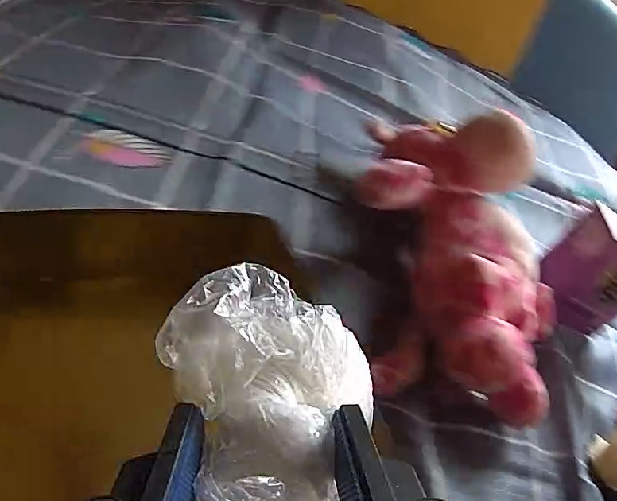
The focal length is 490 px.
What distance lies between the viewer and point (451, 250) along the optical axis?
0.320 meters

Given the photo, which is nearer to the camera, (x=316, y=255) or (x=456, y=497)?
(x=456, y=497)

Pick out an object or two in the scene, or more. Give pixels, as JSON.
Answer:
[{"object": "crumpled clear plastic bag", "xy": [261, 347]}]

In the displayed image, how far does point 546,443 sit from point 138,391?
30.4 cm

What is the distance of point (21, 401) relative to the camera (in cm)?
20.1

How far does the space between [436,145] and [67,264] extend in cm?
30.8

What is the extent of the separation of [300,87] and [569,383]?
1.396ft

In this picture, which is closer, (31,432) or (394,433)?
(31,432)

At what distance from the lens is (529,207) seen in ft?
2.097

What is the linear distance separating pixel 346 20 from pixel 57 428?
2.308 feet

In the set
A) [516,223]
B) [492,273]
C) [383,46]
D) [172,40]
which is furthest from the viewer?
[383,46]

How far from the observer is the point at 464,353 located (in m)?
0.262

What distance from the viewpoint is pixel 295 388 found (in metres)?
0.120

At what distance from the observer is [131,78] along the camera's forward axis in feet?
1.403

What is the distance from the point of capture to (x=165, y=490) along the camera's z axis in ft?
0.254

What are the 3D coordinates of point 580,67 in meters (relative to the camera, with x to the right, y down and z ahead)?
(0.606, -0.410, 0.908)

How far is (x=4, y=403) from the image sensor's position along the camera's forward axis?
19.7cm

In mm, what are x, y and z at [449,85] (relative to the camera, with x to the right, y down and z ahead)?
(233, -271, 748)
